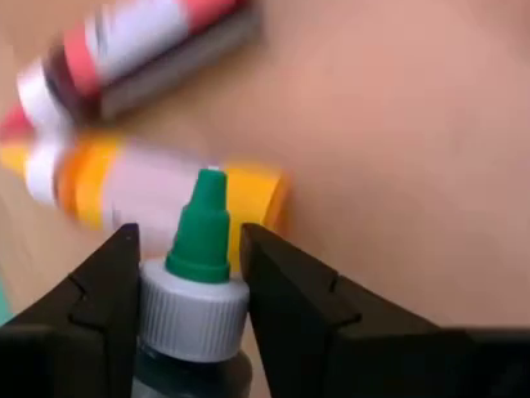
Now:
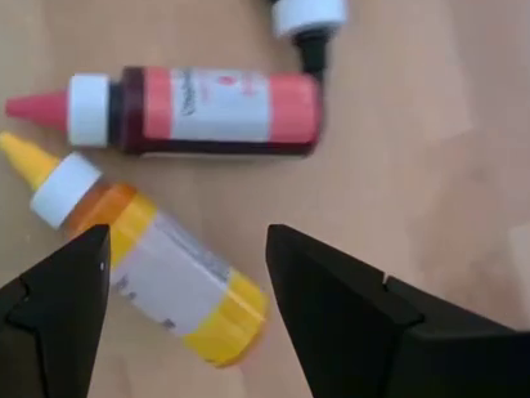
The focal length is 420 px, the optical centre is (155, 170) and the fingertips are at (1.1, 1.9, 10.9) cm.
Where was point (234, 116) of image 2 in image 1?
[143, 26]
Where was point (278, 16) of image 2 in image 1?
out of view
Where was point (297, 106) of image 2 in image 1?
out of view
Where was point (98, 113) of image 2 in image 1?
[43, 95]
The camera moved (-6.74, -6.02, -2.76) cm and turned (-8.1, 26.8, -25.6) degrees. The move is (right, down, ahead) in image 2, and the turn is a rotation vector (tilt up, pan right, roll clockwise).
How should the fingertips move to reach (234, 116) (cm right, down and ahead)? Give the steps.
Match in image 1: (143, 26)
Lens distortion: small
With the camera's turn undone = (143, 26) rotated by (8.1, -26.8, 25.6) degrees = (22, -98)
Disparity in y = -98 - 116 = -214 px
Pixels from centre = -98 - 170 = -268 px
Depth = (focal length * move down - pixels from centre * move ahead) / disparity = (420 * (-6.02) - (-268) * (-2.76)) / (-214) = (-2528.4 - 739.68) / (-214) = -3268.08 / (-214) = 15.3 cm
Right of the camera = (x - centre x) * depth / focal length = (234 - 155) * 15.3 / 420 = 2.9 cm
Down from the camera = (y - centre y) * depth / focal length = (116 - 170) * 15.3 / 420 = -2.0 cm
Offset = (right, down, depth) - fingertips = (2.9, -2.0, 15.3) - (1.1, 1.9, 10.9) = (1.8, -3.9, 4.4) cm
Would closing now pinch that exact spot? no
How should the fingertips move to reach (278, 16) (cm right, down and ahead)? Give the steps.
Match in image 1: out of view, so can't triangulate
Estimated depth ~ 17.6 cm
Right of the camera = (x - centre x) * depth / focal length = (278 - 155) * 17.6 / 420 = 5.2 cm
Down from the camera = (y - centre y) * depth / focal length = (16 - 170) * 17.6 / 420 = -6.5 cm
Offset = (right, down, depth) - fingertips = (5.2, -6.5, 17.6) - (1.1, 1.9, 10.9) = (4.1, -8.4, 6.7) cm
Would closing now pinch that exact spot? no
